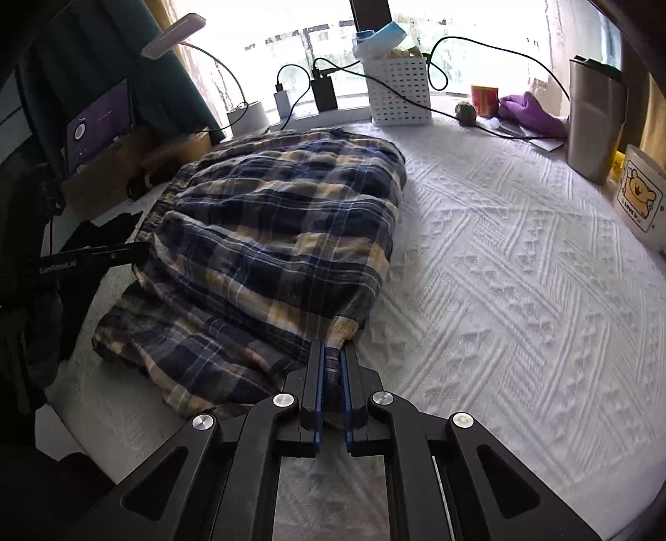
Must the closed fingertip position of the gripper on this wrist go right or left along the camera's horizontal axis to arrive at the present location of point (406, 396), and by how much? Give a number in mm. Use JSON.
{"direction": "right", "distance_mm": 36}

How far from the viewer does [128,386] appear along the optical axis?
0.145m

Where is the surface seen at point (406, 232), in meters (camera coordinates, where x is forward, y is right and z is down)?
(0.182, 0.056, -0.039)

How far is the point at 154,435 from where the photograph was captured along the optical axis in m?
0.120

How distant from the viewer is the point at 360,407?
72mm

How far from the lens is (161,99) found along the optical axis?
0.370 meters

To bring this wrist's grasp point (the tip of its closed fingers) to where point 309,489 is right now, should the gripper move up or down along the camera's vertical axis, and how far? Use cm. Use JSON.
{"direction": "down", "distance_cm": 5.9}

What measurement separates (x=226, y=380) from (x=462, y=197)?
223mm

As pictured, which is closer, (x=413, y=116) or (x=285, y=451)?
(x=285, y=451)

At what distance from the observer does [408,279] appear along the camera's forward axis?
0.156 metres

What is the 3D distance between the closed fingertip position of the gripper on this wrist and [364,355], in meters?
0.017

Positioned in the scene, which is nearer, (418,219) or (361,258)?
(361,258)

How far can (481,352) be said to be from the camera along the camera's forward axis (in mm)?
116

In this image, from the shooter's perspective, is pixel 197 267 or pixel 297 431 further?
pixel 197 267

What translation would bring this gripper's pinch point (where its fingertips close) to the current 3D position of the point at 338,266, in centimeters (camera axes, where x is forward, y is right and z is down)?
(0.0, 0.3, -4.6)

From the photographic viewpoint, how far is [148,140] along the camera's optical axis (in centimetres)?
42.2

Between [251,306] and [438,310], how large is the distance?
0.337 feet

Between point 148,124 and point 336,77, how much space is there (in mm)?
443

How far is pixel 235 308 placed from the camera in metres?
0.134

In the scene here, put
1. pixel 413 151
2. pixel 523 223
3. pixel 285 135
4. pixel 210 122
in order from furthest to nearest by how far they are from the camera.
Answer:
pixel 210 122
pixel 413 151
pixel 285 135
pixel 523 223

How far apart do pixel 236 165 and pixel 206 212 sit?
0.054 m

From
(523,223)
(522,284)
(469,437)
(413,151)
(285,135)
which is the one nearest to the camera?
(469,437)

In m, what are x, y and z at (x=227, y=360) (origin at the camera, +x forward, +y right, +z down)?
(0.120, -0.052, 0.038)

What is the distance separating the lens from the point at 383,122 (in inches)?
13.24

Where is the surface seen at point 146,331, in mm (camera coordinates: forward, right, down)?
(140, -124, 31)

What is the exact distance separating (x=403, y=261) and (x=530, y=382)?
0.361ft

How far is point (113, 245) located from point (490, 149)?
421 millimetres
